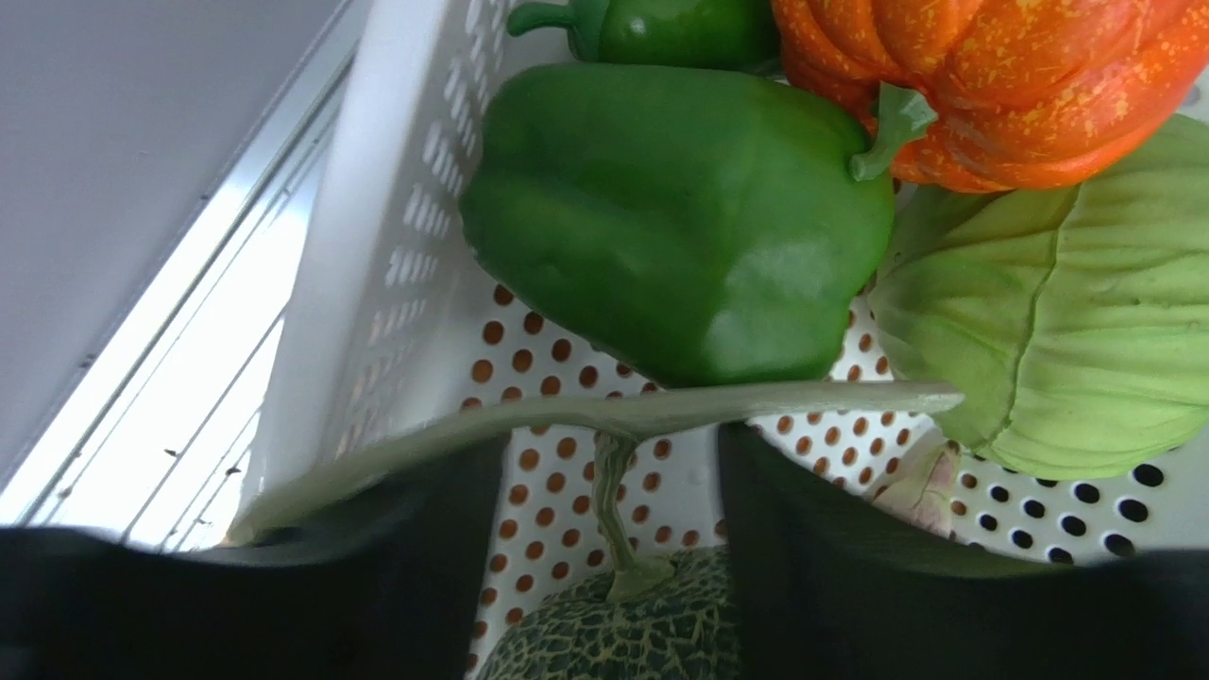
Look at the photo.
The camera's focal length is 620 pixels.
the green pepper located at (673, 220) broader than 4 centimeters yes
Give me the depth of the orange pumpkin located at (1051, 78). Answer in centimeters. 9.9
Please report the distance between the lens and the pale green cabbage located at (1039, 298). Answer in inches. 5.4
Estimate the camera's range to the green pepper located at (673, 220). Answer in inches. 4.7
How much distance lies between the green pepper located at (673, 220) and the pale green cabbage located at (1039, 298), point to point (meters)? 0.088
